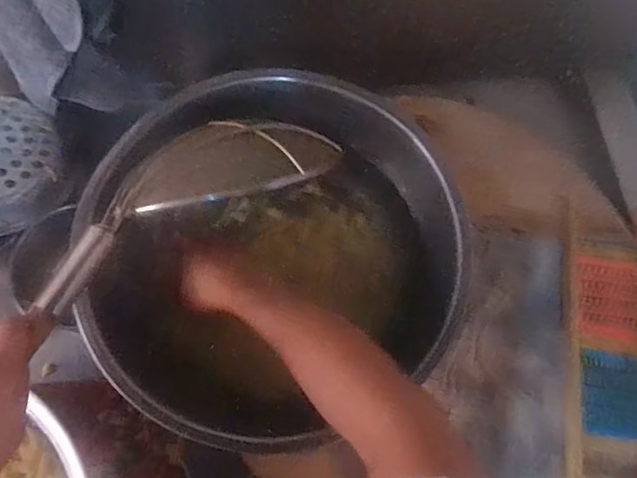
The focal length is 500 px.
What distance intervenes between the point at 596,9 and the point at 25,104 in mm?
781

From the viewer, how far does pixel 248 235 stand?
24.32 inches

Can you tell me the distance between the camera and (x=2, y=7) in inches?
20.44

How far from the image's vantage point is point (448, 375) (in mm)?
552

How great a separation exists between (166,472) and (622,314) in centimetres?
54.2

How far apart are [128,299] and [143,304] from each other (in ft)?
0.059

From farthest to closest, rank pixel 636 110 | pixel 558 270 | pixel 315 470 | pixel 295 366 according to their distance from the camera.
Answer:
pixel 636 110 > pixel 558 270 > pixel 315 470 > pixel 295 366

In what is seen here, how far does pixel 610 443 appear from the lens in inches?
21.22

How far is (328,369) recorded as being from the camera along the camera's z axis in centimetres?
41.1

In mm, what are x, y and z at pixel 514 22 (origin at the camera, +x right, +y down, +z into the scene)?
(271, -301, 701)

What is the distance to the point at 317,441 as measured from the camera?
45.6cm

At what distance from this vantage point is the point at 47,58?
0.559m

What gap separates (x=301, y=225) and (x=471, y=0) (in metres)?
0.382

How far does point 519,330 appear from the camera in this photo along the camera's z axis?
22.89 inches

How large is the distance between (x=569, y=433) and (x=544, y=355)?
82 millimetres

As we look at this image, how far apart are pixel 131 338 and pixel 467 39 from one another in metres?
0.597

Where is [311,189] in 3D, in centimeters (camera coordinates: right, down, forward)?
(-0.9, -6.2, 62.7)

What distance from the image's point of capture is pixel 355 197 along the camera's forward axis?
62.0cm

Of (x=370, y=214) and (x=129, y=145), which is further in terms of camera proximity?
(x=370, y=214)

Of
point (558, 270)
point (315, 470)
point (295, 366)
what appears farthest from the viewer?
point (558, 270)

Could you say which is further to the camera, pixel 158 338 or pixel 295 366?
pixel 158 338

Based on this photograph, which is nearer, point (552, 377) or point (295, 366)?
point (295, 366)

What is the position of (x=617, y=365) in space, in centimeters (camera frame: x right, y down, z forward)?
(32.5, 13.7, 55.2)
